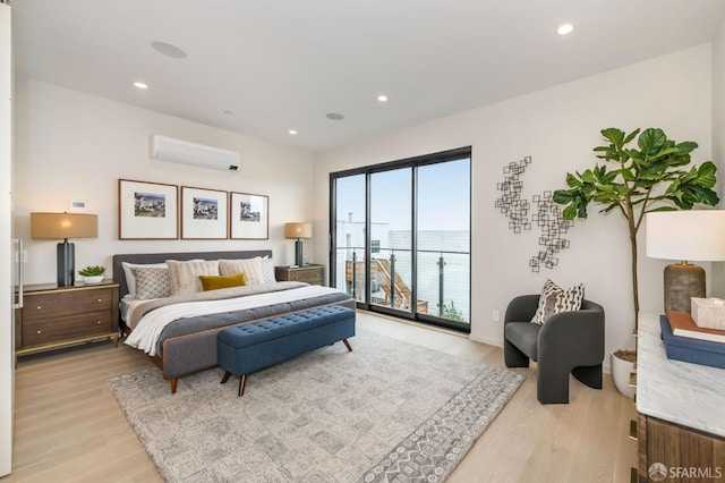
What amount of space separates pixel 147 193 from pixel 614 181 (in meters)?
5.36

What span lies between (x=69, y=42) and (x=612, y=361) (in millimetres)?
5438

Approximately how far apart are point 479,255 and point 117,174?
15.3 feet

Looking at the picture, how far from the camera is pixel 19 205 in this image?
133 inches

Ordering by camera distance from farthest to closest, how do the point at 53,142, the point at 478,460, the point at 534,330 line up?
the point at 53,142 → the point at 534,330 → the point at 478,460

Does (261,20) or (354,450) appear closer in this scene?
(354,450)

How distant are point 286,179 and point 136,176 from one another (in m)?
2.30

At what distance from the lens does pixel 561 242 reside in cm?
333

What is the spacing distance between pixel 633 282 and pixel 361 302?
3.82 m

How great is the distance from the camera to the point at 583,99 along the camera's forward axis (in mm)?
3199

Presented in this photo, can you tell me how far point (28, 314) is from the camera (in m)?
3.07

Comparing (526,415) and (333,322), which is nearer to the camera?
(526,415)

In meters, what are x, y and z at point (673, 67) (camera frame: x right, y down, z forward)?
(2.71, -1.52, 2.76)

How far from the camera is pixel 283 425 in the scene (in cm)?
220

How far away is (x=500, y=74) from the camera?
3.14 meters

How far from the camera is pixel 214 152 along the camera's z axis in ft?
15.2

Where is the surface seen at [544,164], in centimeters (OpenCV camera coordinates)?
(199, -84, 346)

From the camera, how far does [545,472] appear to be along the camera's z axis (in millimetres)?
1791

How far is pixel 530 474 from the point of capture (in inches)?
69.8

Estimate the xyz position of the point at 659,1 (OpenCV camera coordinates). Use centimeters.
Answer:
(203, -164, 216)

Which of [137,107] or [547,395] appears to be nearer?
[547,395]

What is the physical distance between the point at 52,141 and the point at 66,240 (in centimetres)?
114

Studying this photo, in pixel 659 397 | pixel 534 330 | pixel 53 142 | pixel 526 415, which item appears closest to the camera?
pixel 659 397
